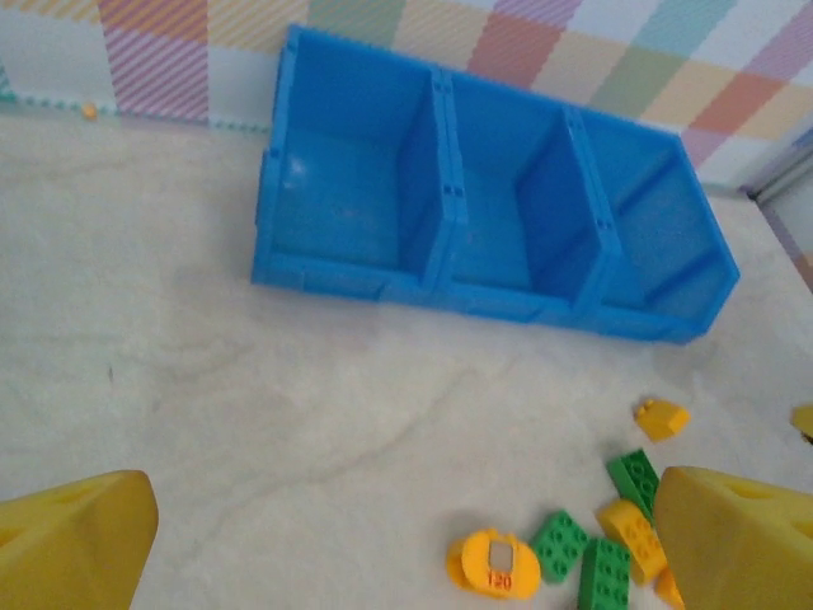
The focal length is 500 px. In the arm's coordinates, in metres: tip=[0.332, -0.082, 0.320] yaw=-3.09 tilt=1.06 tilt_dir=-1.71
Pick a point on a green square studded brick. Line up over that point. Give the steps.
Green square studded brick: at (630, 470)
Where the gripper would land: (258, 592)
Error right in the image ≈ 0.310 m
Error up in the image ≈ 0.096 m
Image right, in the arm's axes = (cos(yaw), sin(yaw)) = (cos(-3.09), sin(-3.09)) = (-0.999, -0.052)
Image up, in the arm's axes = (-sin(yaw), cos(yaw)) = (0.052, -0.999)
Move = error right × image right + error up × image up = 0.310 × (-0.999, -0.052) + 0.096 × (0.052, -0.999) = (-0.305, -0.112) m
New position = tip + move = (0.332, -0.082) + (-0.305, -0.112) = (0.027, -0.194) m
Length of the move = √((-0.305)² + (-0.112)²) = 0.325 m
Lined up to begin with (within 0.02 m)? 0.325 ≥ 0.02, so no
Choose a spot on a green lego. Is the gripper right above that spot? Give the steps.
Green lego: at (560, 540)
Where the gripper would land: (258, 592)
Error right in the image ≈ 0.226 m
Error up in the image ≈ 0.036 m
Image right, in the arm's axes = (cos(yaw), sin(yaw)) = (cos(-3.09), sin(-3.09)) = (-0.999, -0.052)
Image up, in the arm's axes = (-sin(yaw), cos(yaw)) = (0.052, -0.999)
Move = error right × image right + error up × image up = 0.226 × (-0.999, -0.052) + 0.036 × (0.052, -0.999) = (-0.224, -0.048) m
New position = tip + move = (0.332, -0.082) + (-0.224, -0.048) = (0.108, -0.130) m
Length of the move = √((-0.224)² + (-0.048)²) = 0.229 m
Lined up (within 0.02 m)? 0.229 ≥ 0.02, so no
